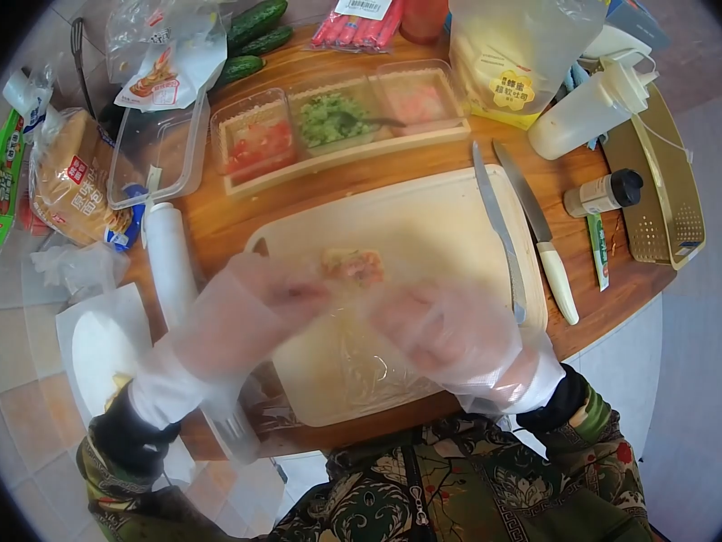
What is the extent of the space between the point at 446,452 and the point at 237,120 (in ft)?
1.464

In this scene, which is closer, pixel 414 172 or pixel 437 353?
pixel 437 353

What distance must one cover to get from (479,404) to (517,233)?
20.2 cm

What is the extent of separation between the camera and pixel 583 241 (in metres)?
0.302

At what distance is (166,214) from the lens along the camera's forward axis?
0.864 feet

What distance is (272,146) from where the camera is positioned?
289mm

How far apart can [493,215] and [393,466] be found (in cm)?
29.4

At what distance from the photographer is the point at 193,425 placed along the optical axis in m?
0.310

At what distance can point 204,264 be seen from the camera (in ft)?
0.957

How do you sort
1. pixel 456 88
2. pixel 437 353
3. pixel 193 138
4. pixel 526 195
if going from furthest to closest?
pixel 526 195, pixel 456 88, pixel 193 138, pixel 437 353

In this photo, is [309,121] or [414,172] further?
[414,172]

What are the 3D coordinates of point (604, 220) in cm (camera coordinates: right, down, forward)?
(37.6, -8.3, 30.3)

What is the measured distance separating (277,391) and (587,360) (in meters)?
1.451

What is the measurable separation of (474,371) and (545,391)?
7.8 centimetres

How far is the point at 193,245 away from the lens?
0.966 feet

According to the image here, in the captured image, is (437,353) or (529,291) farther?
(529,291)

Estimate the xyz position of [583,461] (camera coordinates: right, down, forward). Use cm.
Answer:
(21.8, 18.8, 15.6)

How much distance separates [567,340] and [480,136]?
0.983ft

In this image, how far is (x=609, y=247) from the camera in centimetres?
30.2

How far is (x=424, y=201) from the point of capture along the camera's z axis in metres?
0.293

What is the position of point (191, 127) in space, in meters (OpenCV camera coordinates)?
(-0.185, -0.155, 0.229)

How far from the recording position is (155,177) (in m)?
0.291

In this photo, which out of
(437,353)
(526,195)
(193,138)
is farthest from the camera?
(526,195)
